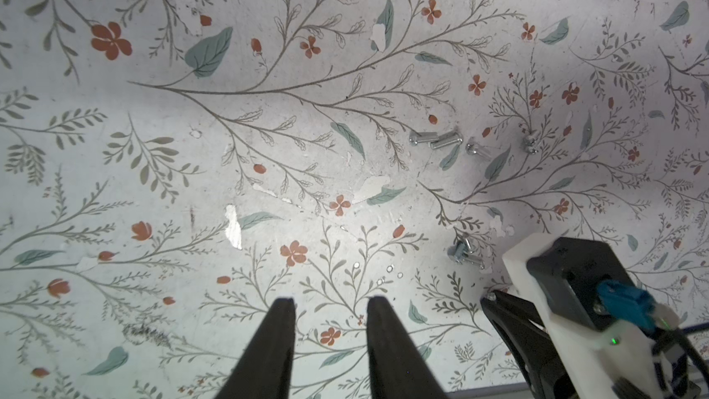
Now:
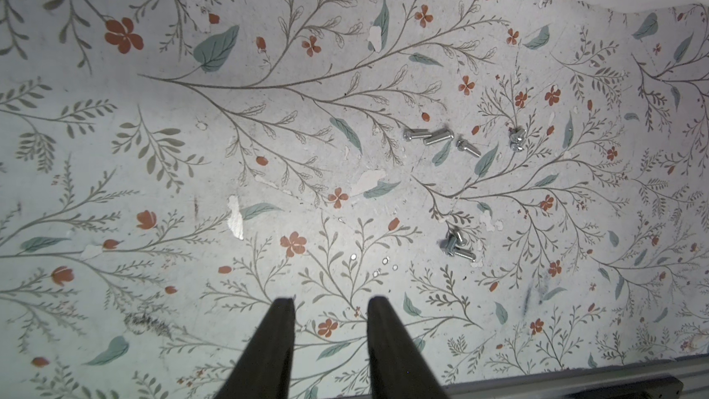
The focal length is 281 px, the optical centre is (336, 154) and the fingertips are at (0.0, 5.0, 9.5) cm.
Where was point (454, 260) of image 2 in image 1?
[462, 267]
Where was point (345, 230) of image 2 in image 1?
[348, 238]
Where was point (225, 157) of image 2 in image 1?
[221, 166]
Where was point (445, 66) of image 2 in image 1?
[454, 65]
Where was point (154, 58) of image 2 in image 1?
[143, 64]
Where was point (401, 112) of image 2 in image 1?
[406, 114]
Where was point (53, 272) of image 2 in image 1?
[49, 285]
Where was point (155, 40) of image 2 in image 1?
[144, 44]
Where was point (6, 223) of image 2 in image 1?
out of view
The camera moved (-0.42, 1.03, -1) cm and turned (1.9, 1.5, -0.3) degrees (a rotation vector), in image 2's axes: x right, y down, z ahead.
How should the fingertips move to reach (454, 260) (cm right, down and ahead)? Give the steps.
In image 1: (462, 267)
Lens distortion: small
Corrected for the turn = (462, 267) rotated by (-1.9, -1.5, 0.3) degrees = (454, 277)
Shift in y = 277 − 260 = 17 px
Pixels from centre = 277 − 154 = 123 px
Depth = (focal length × move down − pixels from centre × move ahead) ÷ shift = (281 × 1.03 − 123 × (-1)) ÷ 17 = (289.43 − (-123)) ÷ 17 = 412.43 ÷ 17 = 24.3 cm
Right of the camera ≈ 10.2 cm
Down from the camera ≈ 8.6 cm
From the fingertips = (right, down, depth) − fingertips = (10.2, 8.6, 24.3) − (0.0, 5.0, 9.5) = (10.2, 3.6, 14.8) cm
Between the fingers? no
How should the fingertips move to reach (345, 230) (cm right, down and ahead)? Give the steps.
In image 1: (348, 238)
Lens distortion: small
Corrected for the turn = (348, 238) rotated by (-1.9, -1.5, 0.3) degrees = (340, 248)
Shift in y = 248 − 230 = 18 px
Pixels from centre = 248 − 154 = 94 px
Depth = (focal length × move down − pixels from centre × move ahead) ÷ shift = (281 × 1.03 − 94 × (-1)) ÷ 18 = (289.43 − (-94)) ÷ 18 = 383.43 ÷ 18 = 21.3 cm
Right of the camera ≈ 0.7 cm
Down from the camera ≈ 5.4 cm
From the fingertips = (right, down, depth) − fingertips = (0.7, 5.4, 21.3) − (0.0, 5.0, 9.5) = (0.7, 0.4, 11.8) cm
Between the fingers? no
